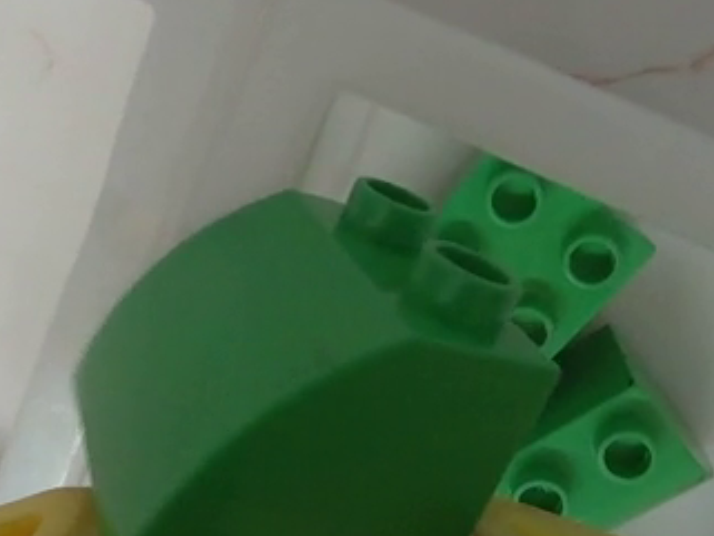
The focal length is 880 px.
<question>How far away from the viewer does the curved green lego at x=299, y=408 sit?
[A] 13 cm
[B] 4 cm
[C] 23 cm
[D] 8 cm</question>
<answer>[D]</answer>
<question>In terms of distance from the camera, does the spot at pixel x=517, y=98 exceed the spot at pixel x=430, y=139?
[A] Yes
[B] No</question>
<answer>[B]</answer>
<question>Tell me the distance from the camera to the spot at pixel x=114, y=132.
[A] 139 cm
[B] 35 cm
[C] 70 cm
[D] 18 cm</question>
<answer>[D]</answer>
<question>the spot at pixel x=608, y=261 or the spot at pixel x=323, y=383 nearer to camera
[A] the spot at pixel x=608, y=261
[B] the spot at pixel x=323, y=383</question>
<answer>[B]</answer>
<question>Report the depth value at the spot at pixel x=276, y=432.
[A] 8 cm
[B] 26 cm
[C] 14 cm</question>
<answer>[A]</answer>
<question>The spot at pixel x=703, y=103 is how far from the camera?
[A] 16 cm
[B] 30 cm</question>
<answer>[A]</answer>
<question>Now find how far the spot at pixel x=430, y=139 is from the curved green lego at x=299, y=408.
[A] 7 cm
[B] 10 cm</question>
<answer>[B]</answer>
